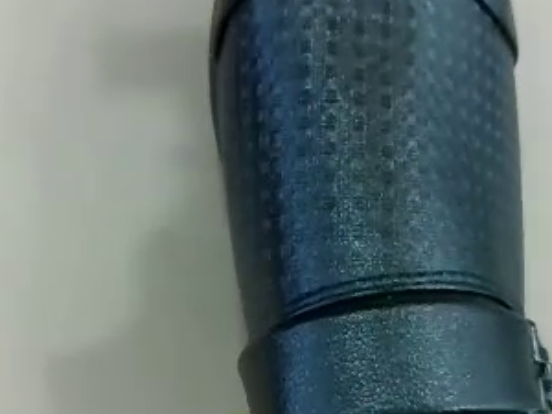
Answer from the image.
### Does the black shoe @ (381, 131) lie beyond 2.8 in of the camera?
yes

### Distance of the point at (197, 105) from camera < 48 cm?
yes

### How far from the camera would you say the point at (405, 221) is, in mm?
About 115 mm from the camera.

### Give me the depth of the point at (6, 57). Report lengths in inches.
About 7.7 in.

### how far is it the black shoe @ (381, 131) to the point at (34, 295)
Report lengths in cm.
Around 13.6 cm.

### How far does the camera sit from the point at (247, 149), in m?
Close to 0.127 m.

